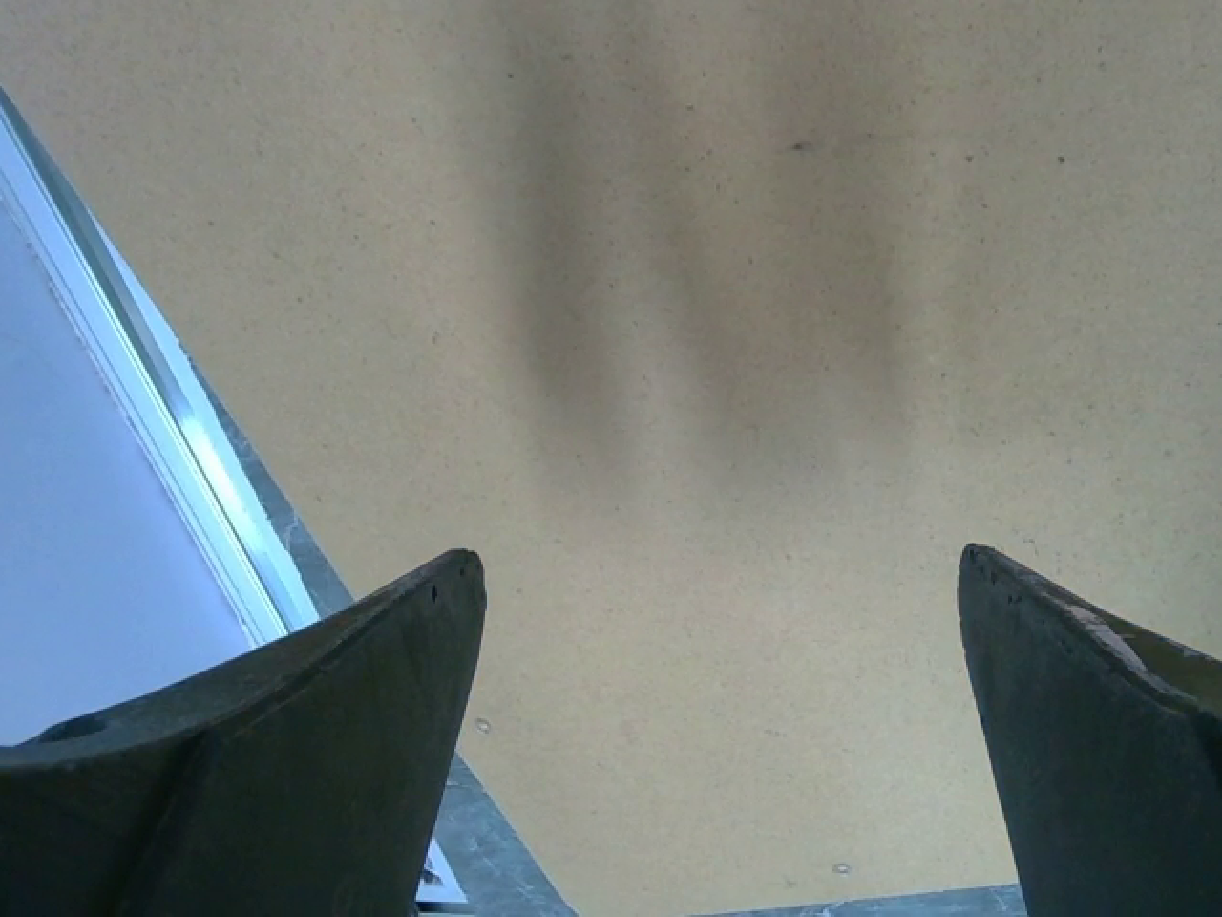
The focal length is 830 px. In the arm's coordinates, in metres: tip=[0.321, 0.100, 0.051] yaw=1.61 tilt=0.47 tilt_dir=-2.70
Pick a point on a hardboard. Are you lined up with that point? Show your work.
Hardboard: pixel (711, 304)
Where the gripper would land: (751, 467)
Error right in the image ≈ -0.009 m
Error up in the image ≈ 0.036 m
Image right, in the arm's axes = (cos(yaw), sin(yaw)) = (cos(1.61), sin(1.61)) = (-0.039, 0.999)
Image up, in the arm's axes = (-sin(yaw), cos(yaw)) = (-0.999, -0.039)
Move = error right × image right + error up × image up = -0.009 × (-0.039, 0.999) + 0.036 × (-0.999, -0.039) = (-0.036, -0.010) m
New position = tip + move = (0.321, 0.100) + (-0.036, -0.010) = (0.285, 0.090) m
Length of the move = √((-0.036)² + (-0.010)²) = 0.037 m
Lined up (within 0.02 m)? 0.037 ≥ 0.02, so no
